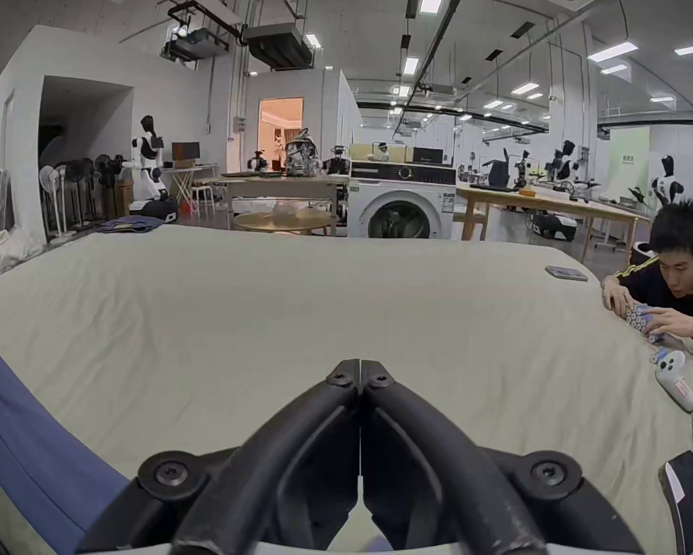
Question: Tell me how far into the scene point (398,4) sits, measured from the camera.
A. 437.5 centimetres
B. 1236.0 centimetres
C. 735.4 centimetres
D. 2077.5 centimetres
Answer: A

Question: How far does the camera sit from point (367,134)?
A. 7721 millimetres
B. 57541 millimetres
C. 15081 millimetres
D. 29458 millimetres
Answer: A

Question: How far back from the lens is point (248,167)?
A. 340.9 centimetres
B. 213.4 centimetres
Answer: A

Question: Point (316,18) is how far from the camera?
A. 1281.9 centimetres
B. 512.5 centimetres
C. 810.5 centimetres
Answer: B

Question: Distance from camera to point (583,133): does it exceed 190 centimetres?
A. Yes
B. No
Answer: A

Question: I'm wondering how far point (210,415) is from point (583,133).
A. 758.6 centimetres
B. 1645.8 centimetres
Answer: A

